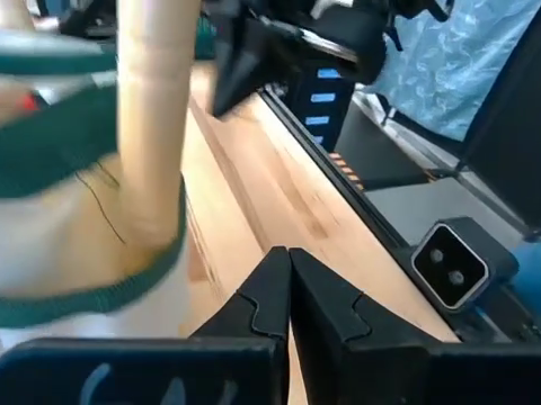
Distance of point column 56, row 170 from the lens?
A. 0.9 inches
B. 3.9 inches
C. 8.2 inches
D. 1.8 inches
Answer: B. 3.9 inches
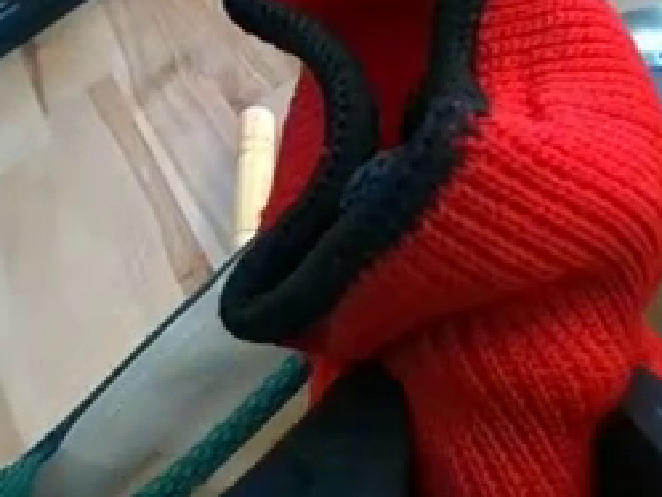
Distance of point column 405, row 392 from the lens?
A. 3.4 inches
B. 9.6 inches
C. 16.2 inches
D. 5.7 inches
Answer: A. 3.4 inches
